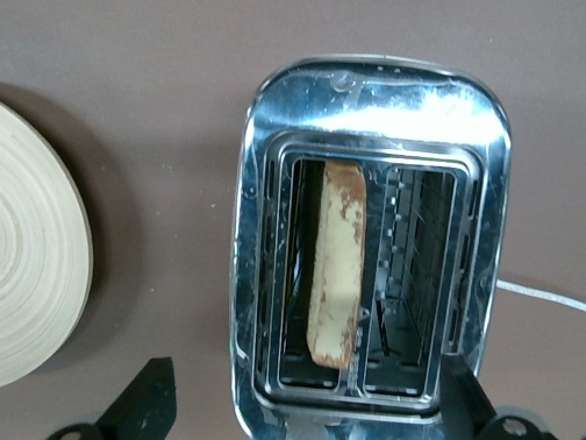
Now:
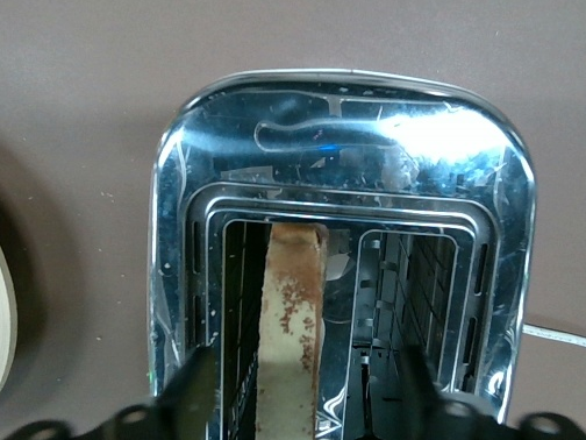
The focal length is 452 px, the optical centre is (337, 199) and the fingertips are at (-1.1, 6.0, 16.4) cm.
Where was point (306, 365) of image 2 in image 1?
[357, 241]
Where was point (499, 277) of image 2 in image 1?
[485, 202]
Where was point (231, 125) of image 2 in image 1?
[303, 90]
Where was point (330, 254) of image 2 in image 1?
[366, 186]
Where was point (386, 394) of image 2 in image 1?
[398, 325]
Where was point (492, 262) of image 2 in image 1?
[480, 192]
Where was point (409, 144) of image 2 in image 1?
[425, 107]
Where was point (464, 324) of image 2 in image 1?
[460, 239]
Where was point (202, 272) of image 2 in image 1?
[275, 198]
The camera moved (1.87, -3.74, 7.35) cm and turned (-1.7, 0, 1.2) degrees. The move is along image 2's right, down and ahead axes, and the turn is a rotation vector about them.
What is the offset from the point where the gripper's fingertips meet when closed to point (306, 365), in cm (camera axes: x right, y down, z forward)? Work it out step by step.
In image 1: (357, 241)
Lens distortion: small
Corrected for the turn = (357, 241) rotated by (1.7, 0, -1.2) degrees = (358, 227)
Shift in y = 227 - 365 = -138 px
Pixels from centre = 227 - 199 = 28 px
Depth = (focal length * move down - pixels from centre * move ahead) / shift = (452 * (-3.74) - 28 * 7.35) / (-138) = (-1690.48 - 205.8) / (-138) = -1896.28 / (-138) = 13.7 cm
Right of the camera = (x - centre x) * depth / focal length = (306 - 337) * 13.7 / 452 = -0.9 cm
Down from the camera = (y - centre y) * depth / focal length = (365 - 199) * 13.7 / 452 = 5.0 cm
From the fingertips = (right, down, depth) - fingertips = (-0.9, 5.0, 13.7) - (-1.1, 6.0, 16.4) = (0.2, -1.0, -2.7) cm
Would closing now pinch that exact spot? maybe
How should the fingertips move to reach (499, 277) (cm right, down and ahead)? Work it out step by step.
In image 1: (485, 202)
Lens distortion: small
Corrected for the turn = (485, 202) rotated by (1.7, 0, -1.2) degrees = (485, 185)
Shift in y = 185 - 277 = -92 px
Pixels from centre = 185 - 199 = -14 px
Depth = (focal length * move down - pixels from centre * move ahead) / shift = (452 * (-3.74) - (-14) * 7.35) / (-92) = (-1690.48 - (-102.9)) / (-92) = -1587.58 / (-92) = 17.3 cm
Right of the camera = (x - centre x) * depth / focal length = (499 - 337) * 17.3 / 452 = 6.2 cm
Down from the camera = (y - centre y) * depth / focal length = (277 - 199) * 17.3 / 452 = 3.0 cm
From the fingertips = (right, down, depth) - fingertips = (6.2, 3.0, 17.3) - (-1.1, 6.0, 16.4) = (7.3, -3.0, 0.9) cm
Would closing now pinch that exact spot? no
